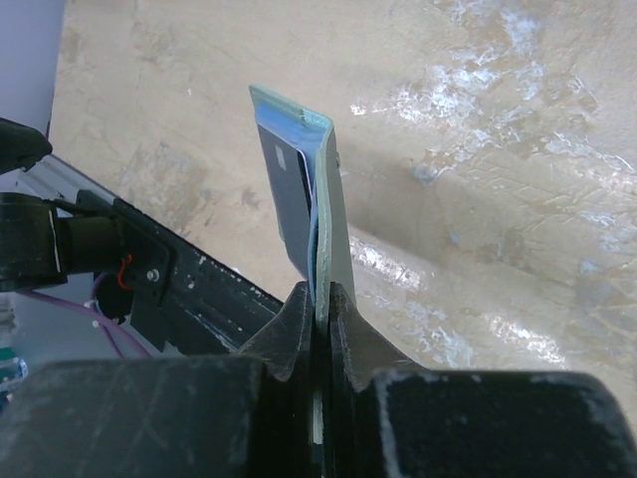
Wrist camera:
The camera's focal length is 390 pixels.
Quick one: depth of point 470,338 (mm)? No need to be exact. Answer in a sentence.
That's 256 millimeters.
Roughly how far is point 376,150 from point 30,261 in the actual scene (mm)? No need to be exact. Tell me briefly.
About 313 millimeters apart.
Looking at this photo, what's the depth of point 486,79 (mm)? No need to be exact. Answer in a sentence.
The depth is 240 millimeters.
